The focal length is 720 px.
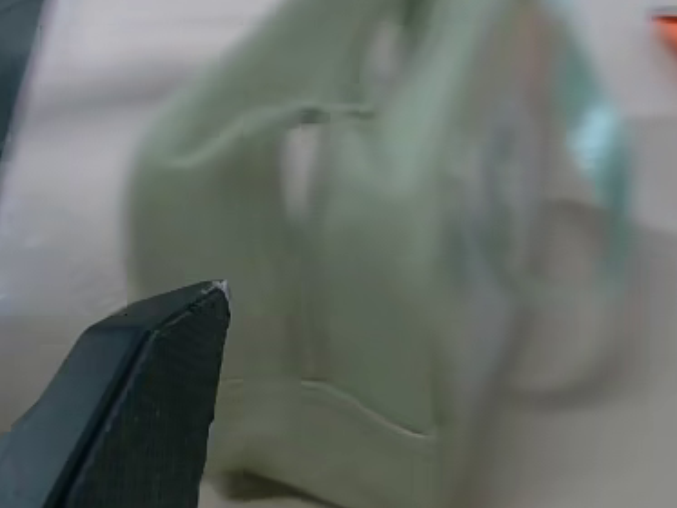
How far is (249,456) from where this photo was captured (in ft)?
0.82

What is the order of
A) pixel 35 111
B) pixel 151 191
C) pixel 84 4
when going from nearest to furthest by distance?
pixel 151 191
pixel 35 111
pixel 84 4

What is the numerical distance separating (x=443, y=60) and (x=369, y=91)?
29 millimetres

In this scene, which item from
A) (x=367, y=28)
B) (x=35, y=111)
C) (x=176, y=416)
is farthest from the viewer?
(x=35, y=111)

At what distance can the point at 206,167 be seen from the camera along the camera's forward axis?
190mm

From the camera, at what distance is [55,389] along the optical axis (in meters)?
0.07

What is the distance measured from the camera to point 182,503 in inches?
3.25

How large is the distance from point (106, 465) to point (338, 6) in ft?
0.73

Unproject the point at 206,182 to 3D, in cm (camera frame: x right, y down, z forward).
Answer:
(-3.4, -1.9, 19.1)

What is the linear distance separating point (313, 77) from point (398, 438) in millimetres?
118

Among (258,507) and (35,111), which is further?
(35,111)

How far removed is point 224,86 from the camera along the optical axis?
21.1 cm

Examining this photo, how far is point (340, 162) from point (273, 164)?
0.062ft

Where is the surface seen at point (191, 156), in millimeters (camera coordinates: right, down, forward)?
(-38, -26, 191)

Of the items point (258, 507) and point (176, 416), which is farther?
point (258, 507)

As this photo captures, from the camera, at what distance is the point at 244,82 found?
0.22 metres

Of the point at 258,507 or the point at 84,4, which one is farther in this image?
the point at 84,4

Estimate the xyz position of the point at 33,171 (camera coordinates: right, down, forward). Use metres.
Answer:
(-0.190, -0.052, 0.465)

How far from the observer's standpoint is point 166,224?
19.5cm

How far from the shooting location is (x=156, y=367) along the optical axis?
78 mm

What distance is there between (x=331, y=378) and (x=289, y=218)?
0.167 feet

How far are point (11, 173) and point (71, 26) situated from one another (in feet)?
0.73

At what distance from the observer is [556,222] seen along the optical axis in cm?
38.3
